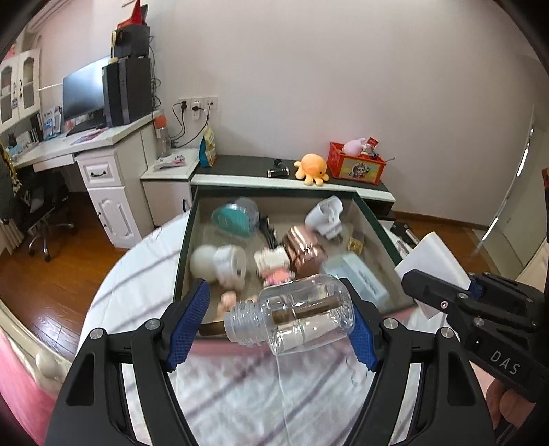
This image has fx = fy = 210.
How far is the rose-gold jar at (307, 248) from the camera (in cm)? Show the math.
Physical span ≈ 4.3 cm
Opposite edges: (288, 256), (319, 244)
Apparent span = √((319 − 288)² + (256 − 244)²) = 33 px
Distance from the camera = focal length × physical span ÷ apparent span = 210 × 4.3 ÷ 33 = 27.4 cm
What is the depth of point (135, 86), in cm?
75.4
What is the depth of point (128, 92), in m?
0.719
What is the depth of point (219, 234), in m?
0.322
